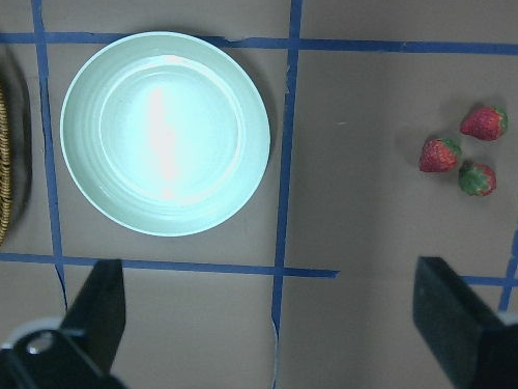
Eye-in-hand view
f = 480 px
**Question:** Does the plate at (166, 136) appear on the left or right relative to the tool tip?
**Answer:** That's left.

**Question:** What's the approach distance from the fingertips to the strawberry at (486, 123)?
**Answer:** 282mm forward.

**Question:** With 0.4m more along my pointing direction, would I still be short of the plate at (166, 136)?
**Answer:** Nope

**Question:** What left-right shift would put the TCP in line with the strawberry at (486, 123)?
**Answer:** From here, 206mm to the right.

